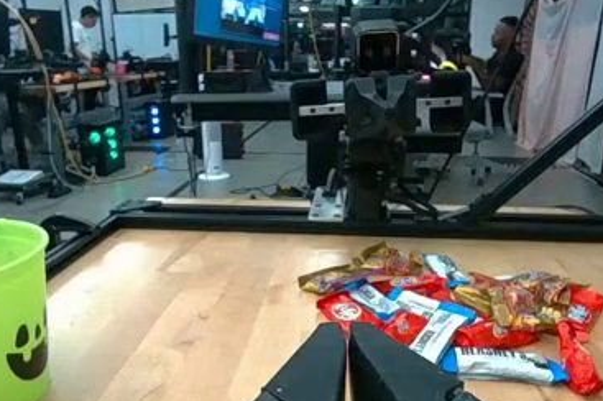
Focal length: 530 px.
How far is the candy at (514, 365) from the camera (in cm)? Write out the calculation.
Physical size ~ 9.2 cm
Endpoints: (442, 361), (562, 369)
Apparent size = sqrt((562 - 442)**2 + (369 - 361)**2) = 120 px
Distance = focal length * physical size / apparent size = 530 * 9.2 / 120 = 40.6 cm
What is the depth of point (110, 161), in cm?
468.2
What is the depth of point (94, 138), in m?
4.566
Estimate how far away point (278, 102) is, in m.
1.290
